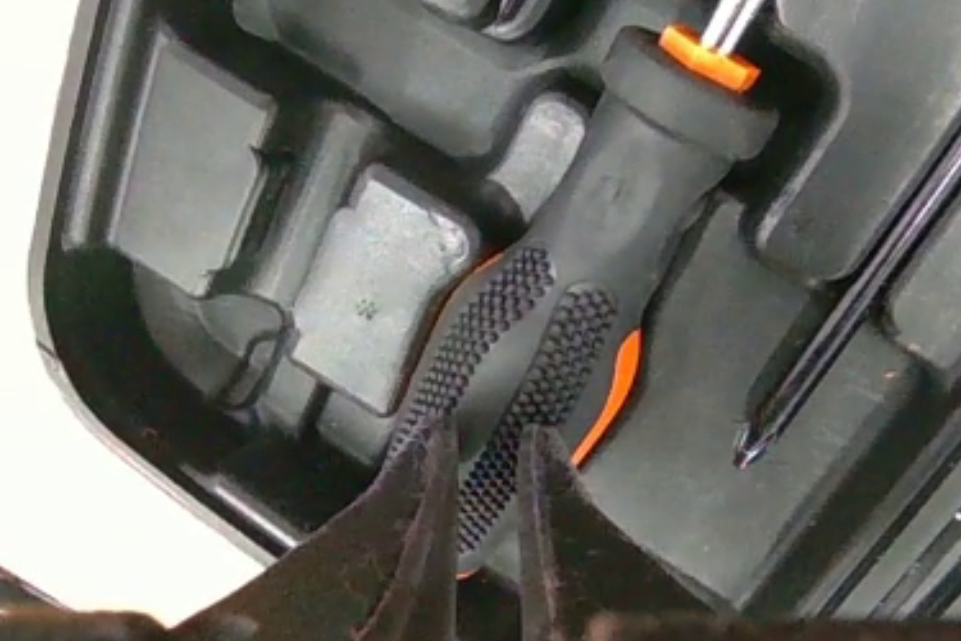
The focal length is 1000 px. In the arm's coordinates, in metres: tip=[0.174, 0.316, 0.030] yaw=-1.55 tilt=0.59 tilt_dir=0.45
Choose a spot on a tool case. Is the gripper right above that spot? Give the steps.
Tool case: pixel (303, 137)
Going straight down, the gripper lands at: (503, 451)
Gap right in the picture ≈ -0.031 m
Gap up in the picture ≈ 0.045 m
Picture right, in the arm's axes = (cos(yaw), sin(yaw)) = (cos(-1.55), sin(-1.55)) = (0.021, -1.000)
Picture up, in the arm's axes = (-sin(yaw), cos(yaw)) = (1.000, 0.021)
Move = gap right × picture right + gap up × picture up = -0.031 × (0.021, -1.000) + 0.045 × (1.000, 0.021) = (0.044, 0.032) m
Goal = tip + move = (0.174, 0.316) + (0.044, 0.032) = (0.218, 0.348) m
Length of the move = √(0.044² + 0.032²) = 0.054 m
Lined up (within 0.02 m)? 0.054 ≥ 0.02, so no
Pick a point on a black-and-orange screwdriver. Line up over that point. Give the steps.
Black-and-orange screwdriver: pixel (536, 342)
Going straight down, the gripper lands at: (503, 451)
Gap right in the picture ≈ 0.007 m
Gap up in the picture ≈ 0.021 m
Picture right, in the arm's axes = (cos(yaw), sin(yaw)) = (cos(-1.55), sin(-1.55)) = (0.021, -1.000)
Picture up, in the arm's axes = (-sin(yaw), cos(yaw)) = (1.000, 0.021)
Move = gap right × picture right + gap up × picture up = 0.007 × (0.021, -1.000) + 0.021 × (1.000, 0.021) = (0.021, -0.007) m
Goal = tip + move = (0.174, 0.316) + (0.021, -0.007) = (0.195, 0.309) m
Length of the move = √(0.021² + (-0.007)²) = 0.022 m
Lined up before moving (within 0.02 m)? 0.022 ≥ 0.02, so no
